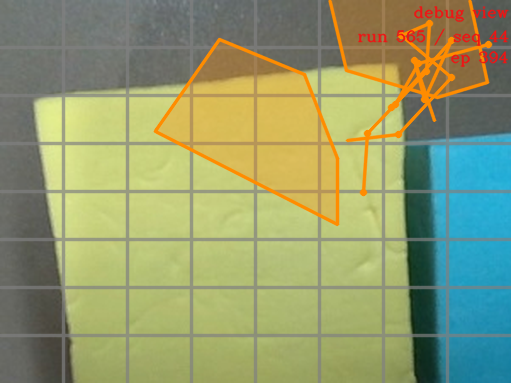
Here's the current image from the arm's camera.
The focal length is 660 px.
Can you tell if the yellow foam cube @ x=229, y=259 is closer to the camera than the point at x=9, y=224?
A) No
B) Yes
B
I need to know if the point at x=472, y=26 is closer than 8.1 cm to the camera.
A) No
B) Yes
A
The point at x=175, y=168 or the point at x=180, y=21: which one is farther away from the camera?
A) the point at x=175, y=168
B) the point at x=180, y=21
B
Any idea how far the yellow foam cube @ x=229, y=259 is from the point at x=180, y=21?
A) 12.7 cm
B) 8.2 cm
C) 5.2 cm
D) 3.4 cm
B
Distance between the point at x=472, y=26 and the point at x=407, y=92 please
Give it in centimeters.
2.3 cm
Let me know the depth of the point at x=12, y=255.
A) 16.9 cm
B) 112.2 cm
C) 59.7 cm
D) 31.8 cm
A
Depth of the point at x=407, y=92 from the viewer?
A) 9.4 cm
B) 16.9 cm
B
